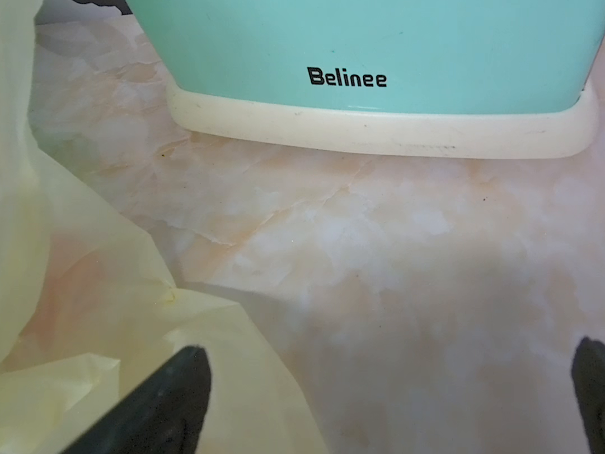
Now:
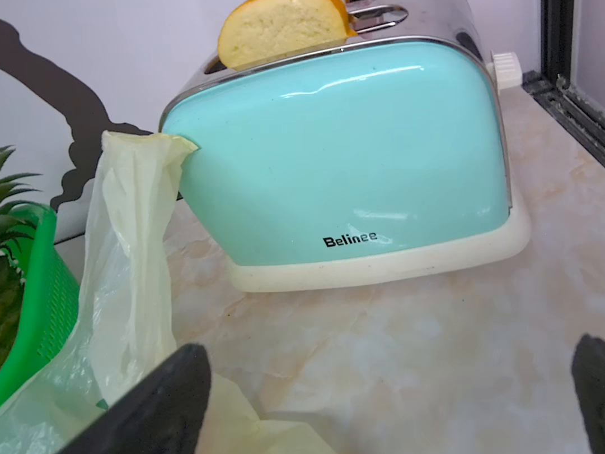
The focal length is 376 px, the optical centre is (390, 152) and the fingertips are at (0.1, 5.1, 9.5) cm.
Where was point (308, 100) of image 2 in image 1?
out of view
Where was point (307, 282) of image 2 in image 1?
[275, 133]
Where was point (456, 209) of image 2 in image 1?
[516, 70]
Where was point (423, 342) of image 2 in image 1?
[421, 239]
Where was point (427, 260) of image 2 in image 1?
[448, 135]
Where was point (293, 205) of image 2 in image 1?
out of view
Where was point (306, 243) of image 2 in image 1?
[281, 70]
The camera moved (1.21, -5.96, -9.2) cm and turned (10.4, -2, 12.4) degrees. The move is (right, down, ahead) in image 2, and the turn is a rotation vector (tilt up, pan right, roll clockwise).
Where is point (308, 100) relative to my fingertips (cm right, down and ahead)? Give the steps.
Match in image 1: out of view, so can't triangulate
Depth by eye: about 23.7 cm
Right of the camera: about -5.1 cm
Down from the camera: about -3.0 cm
Offset = (right, down, depth) - fingertips = (-5.1, -3.0, 23.7) - (0.1, 5.1, 9.5) = (-5.2, -8.1, 14.2) cm
Between the fingers? no
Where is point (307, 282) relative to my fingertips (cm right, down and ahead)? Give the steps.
Match in image 1: (275, 133)
Lens distortion: small, but non-square pixels can throw off triangulation
Depth by eye: about 31.9 cm
Right of the camera: about -7.0 cm
Down from the camera: about 10.3 cm
Offset = (right, down, depth) - fingertips = (-7.0, 10.3, 31.9) - (0.1, 5.1, 9.5) = (-7.1, 5.2, 22.4) cm
Between the fingers? no
